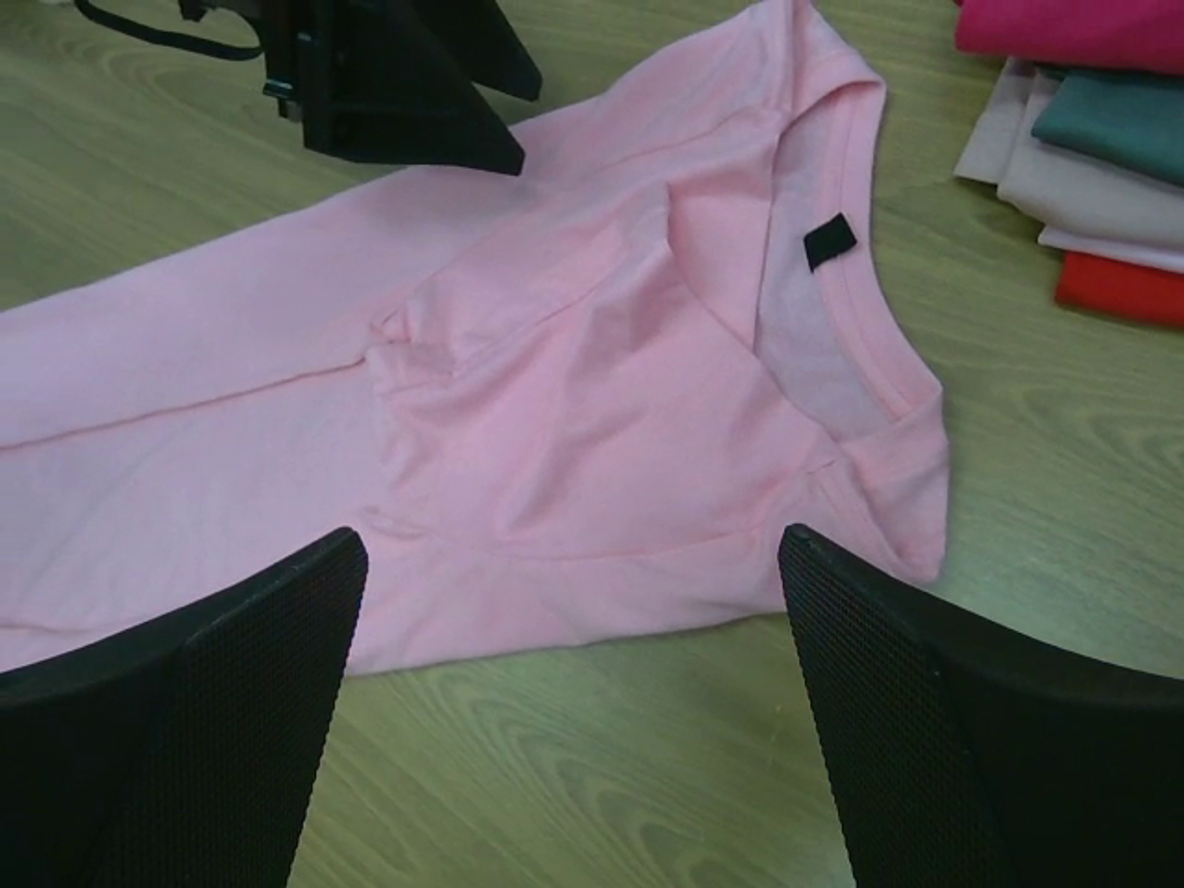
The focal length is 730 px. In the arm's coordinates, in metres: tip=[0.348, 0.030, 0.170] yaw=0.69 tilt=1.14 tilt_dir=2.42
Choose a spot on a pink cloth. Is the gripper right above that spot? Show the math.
Pink cloth: at (568, 383)
Where the gripper would land: (711, 582)
Gap right in the image ~ -0.062 m
Gap up in the image ~ 0.091 m
Image right, in the arm's axes = (cos(yaw), sin(yaw)) = (cos(0.69), sin(0.69)) = (0.771, 0.637)
Image up, in the arm's axes = (-sin(yaw), cos(yaw)) = (-0.637, 0.771)
Move = gap right * image right + gap up * image up = -0.062 * (0.771, 0.637) + 0.091 * (-0.637, 0.771) = (-0.106, 0.031) m
Goal = tip + move = (0.348, 0.030) + (-0.106, 0.031) = (0.242, 0.061) m
Distance to move = sqrt((-0.106)**2 + 0.031**2) = 0.110 m
Lined up (within 0.02 m)? 0.110 >= 0.02, so no
